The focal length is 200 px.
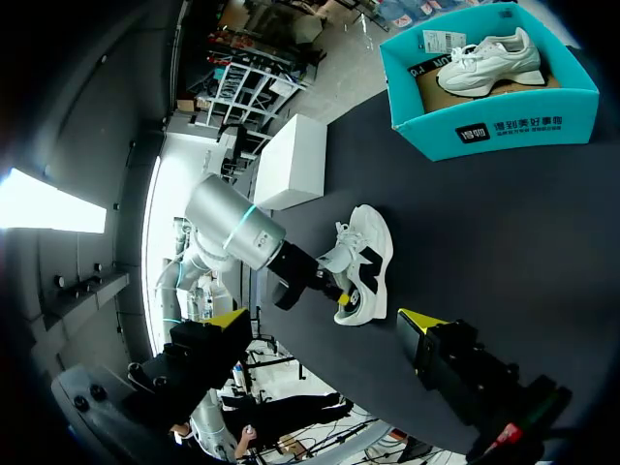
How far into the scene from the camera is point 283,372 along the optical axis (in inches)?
104.16

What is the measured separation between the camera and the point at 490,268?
274 millimetres

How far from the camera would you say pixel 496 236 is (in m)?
0.270

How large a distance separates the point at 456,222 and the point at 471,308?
6.73 inches

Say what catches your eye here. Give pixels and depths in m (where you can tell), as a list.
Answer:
- shoe (368, 254): 0.440 m
- shoebox (504, 125)

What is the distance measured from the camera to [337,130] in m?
0.674

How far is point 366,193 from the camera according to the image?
54.5 cm

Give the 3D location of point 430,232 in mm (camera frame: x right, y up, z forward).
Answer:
(223, 12, 387)

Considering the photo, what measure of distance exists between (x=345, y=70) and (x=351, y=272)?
8.862ft

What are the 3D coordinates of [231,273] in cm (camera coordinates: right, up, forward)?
(-96.9, -36.4, 193.5)

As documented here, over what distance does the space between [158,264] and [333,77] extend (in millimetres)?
5011

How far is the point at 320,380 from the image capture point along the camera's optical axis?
1942 millimetres

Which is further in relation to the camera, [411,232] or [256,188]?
[256,188]

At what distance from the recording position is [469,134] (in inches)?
9.67

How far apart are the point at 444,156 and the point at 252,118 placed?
16.236 ft

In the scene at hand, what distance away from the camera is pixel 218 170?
4061 mm

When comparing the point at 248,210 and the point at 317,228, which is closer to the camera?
the point at 248,210

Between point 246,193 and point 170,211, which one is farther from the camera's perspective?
point 170,211
